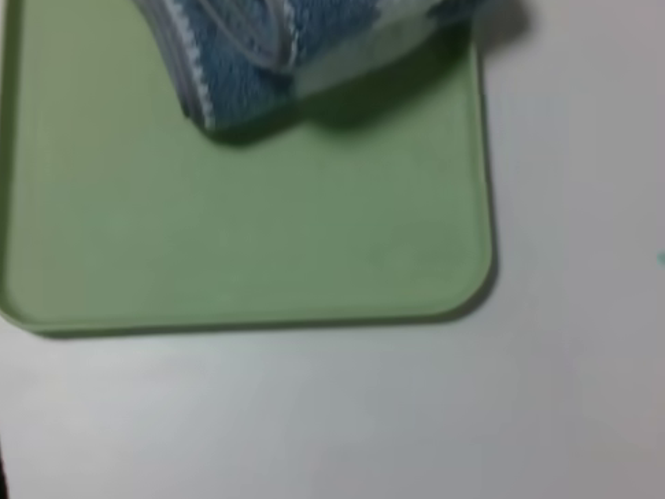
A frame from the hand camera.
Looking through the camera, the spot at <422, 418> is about 40.8 centimetres away.
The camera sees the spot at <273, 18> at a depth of 38.2 centimetres.
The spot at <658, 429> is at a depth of 40.3 centimetres.
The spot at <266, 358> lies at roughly 42.0 centimetres from the camera.
